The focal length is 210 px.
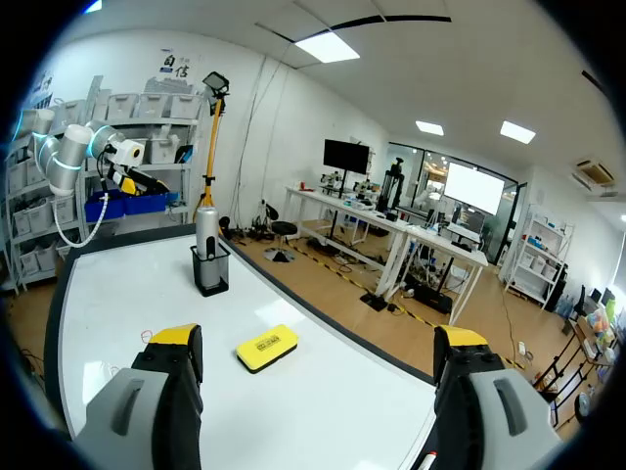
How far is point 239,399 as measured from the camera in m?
0.215

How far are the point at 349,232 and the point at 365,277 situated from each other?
5.119ft

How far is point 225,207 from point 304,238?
1255 millimetres

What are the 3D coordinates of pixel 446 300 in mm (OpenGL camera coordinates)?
(1461, -686, -1952)

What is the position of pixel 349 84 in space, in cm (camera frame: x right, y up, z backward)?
(54.5, 268.8, -281.2)

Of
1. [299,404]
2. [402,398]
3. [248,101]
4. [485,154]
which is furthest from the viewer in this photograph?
[485,154]

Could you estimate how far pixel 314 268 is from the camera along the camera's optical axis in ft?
7.500

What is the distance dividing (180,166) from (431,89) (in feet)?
11.079

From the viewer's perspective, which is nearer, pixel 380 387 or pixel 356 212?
pixel 380 387

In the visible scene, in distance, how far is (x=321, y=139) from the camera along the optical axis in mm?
3439

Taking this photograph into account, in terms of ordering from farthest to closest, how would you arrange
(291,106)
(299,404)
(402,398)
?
(291,106) → (402,398) → (299,404)

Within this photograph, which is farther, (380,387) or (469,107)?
(469,107)

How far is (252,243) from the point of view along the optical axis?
2.586 meters

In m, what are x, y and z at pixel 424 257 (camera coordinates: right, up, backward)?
(1.531, -0.249, -2.705)

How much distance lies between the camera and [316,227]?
12.079ft

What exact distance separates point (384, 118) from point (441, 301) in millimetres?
4254

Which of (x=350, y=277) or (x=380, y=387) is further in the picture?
(x=350, y=277)

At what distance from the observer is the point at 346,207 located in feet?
6.763

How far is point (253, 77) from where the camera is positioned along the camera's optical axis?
2082mm

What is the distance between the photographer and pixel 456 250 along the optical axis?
55.44 inches

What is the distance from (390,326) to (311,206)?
9.139 ft

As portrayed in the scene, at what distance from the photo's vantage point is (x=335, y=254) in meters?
2.778

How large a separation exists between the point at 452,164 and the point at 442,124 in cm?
266.9
